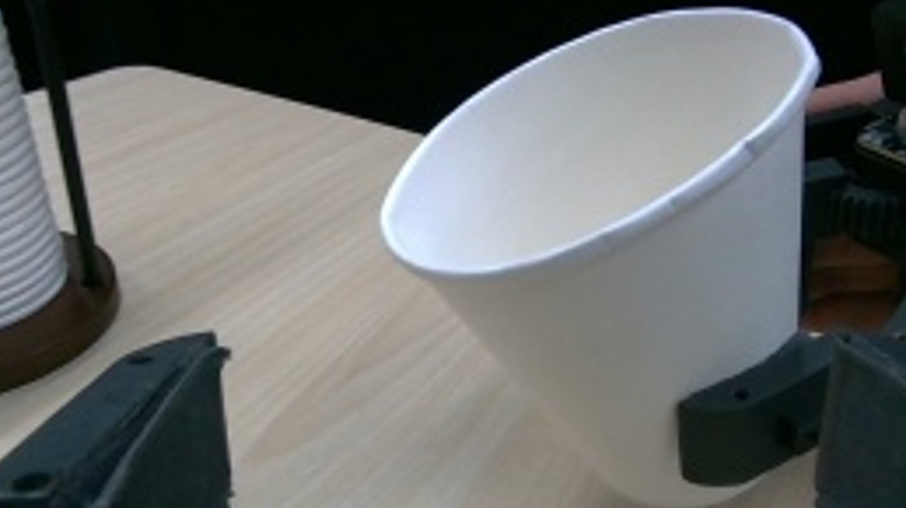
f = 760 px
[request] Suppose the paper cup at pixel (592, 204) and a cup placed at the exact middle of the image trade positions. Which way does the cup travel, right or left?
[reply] right
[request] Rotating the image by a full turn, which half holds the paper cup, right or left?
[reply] right
